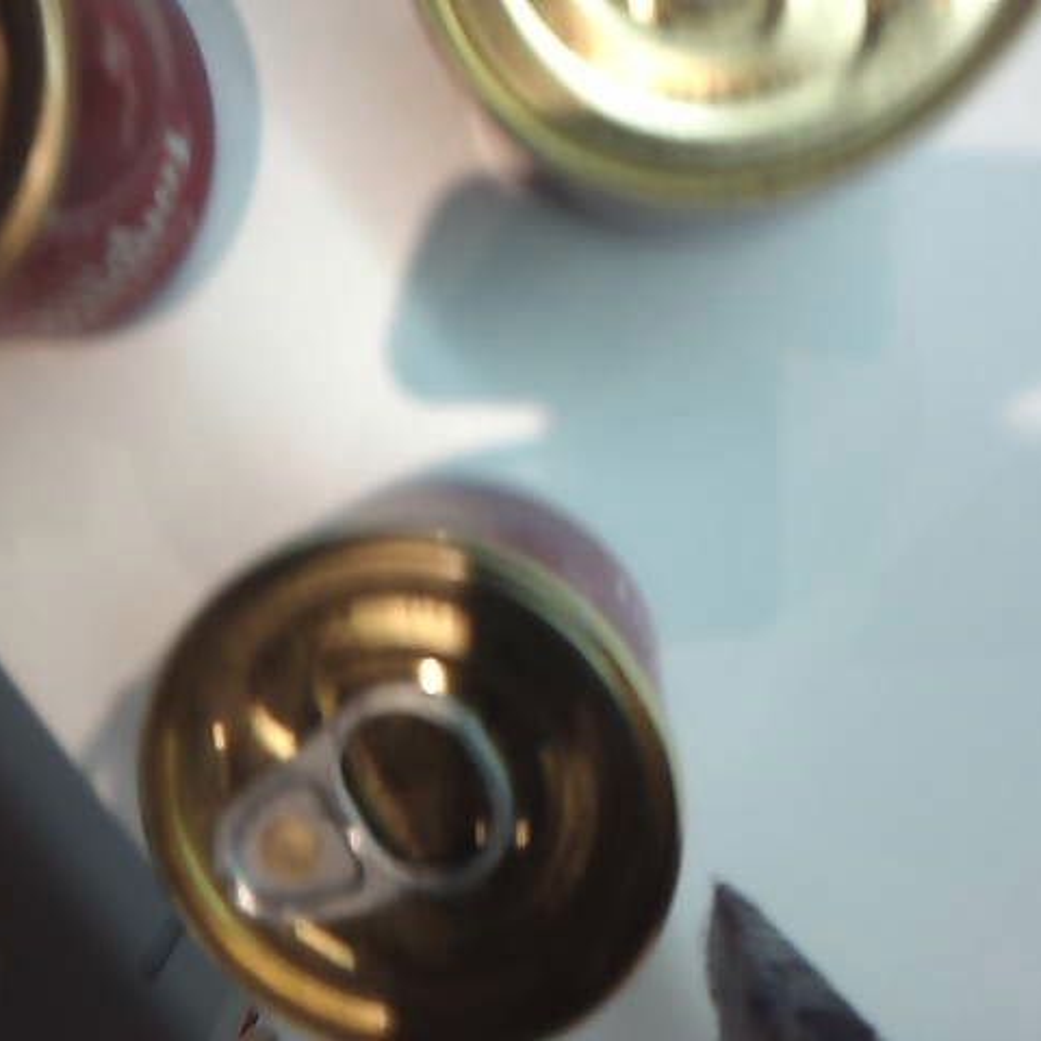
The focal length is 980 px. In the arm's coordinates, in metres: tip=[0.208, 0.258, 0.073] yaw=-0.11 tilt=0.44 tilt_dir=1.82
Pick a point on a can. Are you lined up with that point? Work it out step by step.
Can: pixel (413, 803)
Going straight down, the gripper lands at: (359, 881)
Offset right in the image ≈ 0.006 m
Offset up in the image ≈ 0.009 m
Image right, in the arm's axes = (cos(yaw), sin(yaw)) = (cos(-0.11), sin(-0.11)) = (0.994, -0.110)
Image up, in the arm's axes = (-sin(yaw), cos(yaw)) = (0.110, 0.994)
Move = offset right · image right + offset up · image up = 0.006 · (0.994, -0.110) + 0.009 · (0.110, 0.994) = (0.007, 0.008) m
Target = tip + move = (0.208, 0.258) + (0.007, 0.008) = (0.215, 0.266) m
Length of the move = √(0.007² + 0.008²) = 0.011 m
Lined up (within 0.02 m)? 0.011 < 0.02, so yes
